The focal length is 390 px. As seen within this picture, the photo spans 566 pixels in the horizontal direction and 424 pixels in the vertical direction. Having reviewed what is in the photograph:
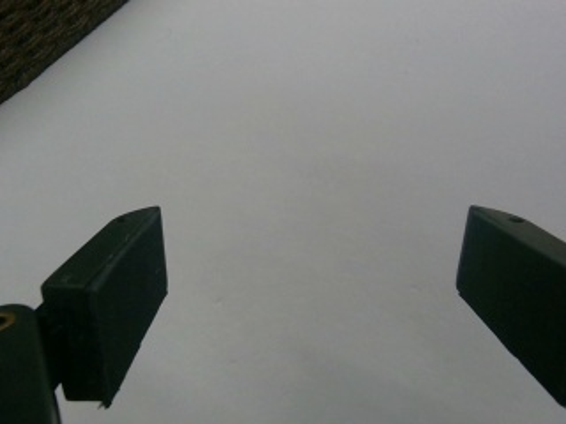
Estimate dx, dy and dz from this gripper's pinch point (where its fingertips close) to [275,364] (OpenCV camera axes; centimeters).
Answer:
(-1.0, 6.2, 6.0)

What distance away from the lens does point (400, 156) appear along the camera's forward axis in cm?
23.2

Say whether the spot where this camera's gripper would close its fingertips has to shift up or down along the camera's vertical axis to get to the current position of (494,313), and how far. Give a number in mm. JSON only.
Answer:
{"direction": "down", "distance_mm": 17}

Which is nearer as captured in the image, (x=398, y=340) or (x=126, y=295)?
(x=126, y=295)

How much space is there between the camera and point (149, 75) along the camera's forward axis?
0.323 metres

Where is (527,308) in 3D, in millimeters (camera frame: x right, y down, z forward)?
(50, 20, 78)

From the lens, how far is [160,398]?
0.172 meters

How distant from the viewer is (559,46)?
26.5 centimetres

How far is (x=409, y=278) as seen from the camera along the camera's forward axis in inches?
7.37

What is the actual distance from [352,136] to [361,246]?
80mm

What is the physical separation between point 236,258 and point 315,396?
80 millimetres

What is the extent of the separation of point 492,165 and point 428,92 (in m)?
0.070

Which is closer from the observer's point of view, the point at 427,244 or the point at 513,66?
the point at 427,244

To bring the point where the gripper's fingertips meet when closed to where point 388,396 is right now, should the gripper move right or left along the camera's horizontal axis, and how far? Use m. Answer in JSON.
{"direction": "right", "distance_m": 0.037}

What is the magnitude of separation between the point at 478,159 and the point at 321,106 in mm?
106

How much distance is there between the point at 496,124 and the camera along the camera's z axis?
0.235 metres

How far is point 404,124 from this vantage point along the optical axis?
246mm

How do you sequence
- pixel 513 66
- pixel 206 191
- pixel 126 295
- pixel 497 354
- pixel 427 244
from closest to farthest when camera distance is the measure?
pixel 126 295
pixel 497 354
pixel 427 244
pixel 206 191
pixel 513 66

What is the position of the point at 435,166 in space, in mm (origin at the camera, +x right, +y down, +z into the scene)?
(88, -26, 223)

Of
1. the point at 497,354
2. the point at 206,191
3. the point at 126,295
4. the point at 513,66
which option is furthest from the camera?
the point at 513,66

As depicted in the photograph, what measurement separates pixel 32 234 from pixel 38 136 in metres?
0.099

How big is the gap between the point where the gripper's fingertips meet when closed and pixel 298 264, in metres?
0.090

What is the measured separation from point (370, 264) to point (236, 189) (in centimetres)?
9.3

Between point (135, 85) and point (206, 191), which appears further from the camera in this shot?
point (135, 85)

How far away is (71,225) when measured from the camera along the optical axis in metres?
0.240

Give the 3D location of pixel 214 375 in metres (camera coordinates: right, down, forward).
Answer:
(-0.031, 0.074, 0.174)

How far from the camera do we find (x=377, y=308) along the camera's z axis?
7.11 inches
